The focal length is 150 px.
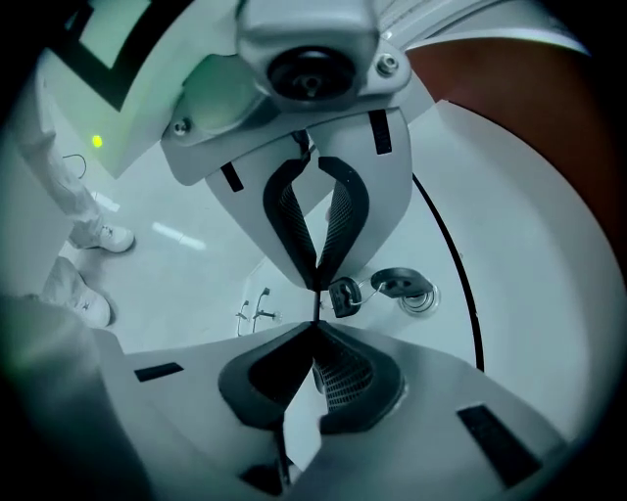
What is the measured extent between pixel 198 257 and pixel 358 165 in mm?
798

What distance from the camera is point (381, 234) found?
0.107m

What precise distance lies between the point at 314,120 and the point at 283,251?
0.089m

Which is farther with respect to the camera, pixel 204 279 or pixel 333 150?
pixel 204 279

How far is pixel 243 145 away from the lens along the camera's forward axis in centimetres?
6.9

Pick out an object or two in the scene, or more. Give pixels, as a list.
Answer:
- glossy panel (509, 265)
- keyed lock (404, 287)

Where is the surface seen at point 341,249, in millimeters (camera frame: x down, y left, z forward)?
(-1, -22, 115)

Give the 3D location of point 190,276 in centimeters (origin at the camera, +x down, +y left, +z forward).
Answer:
(13.1, 61.2, 61.2)

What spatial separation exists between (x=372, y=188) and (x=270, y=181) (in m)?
0.065

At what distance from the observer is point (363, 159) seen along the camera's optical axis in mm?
77

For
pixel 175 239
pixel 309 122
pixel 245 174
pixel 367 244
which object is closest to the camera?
pixel 309 122

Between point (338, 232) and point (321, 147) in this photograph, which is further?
point (338, 232)

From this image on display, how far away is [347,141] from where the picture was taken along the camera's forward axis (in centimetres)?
7.1

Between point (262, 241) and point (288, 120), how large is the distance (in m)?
0.081

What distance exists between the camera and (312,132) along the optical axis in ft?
0.224

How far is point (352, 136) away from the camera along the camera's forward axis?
6.9cm

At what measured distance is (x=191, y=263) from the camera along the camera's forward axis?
60.5cm

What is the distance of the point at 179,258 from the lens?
0.582m
